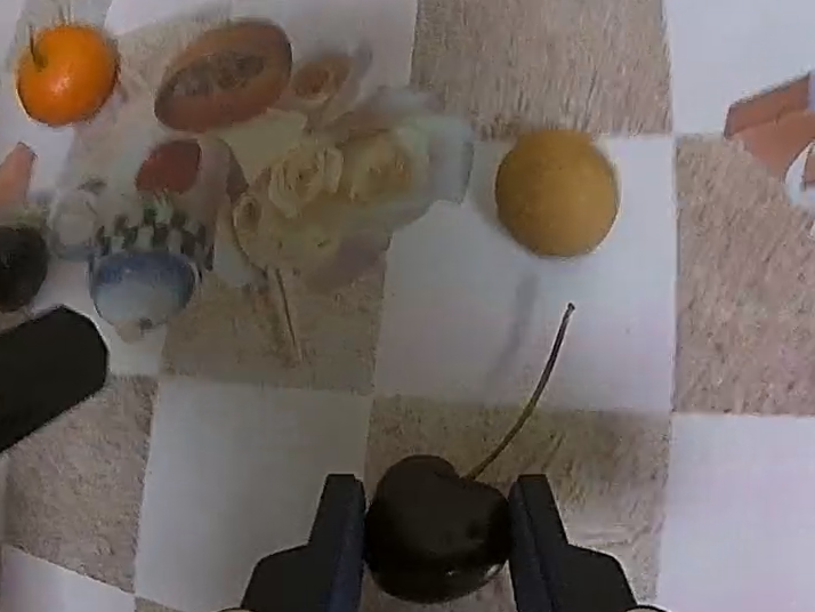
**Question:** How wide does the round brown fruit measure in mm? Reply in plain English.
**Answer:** Around 25 millimetres across.

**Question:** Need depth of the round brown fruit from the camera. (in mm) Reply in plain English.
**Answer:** It's roughly 132 millimetres from the lens.

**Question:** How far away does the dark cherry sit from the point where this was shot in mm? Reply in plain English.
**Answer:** 117 millimetres or so.

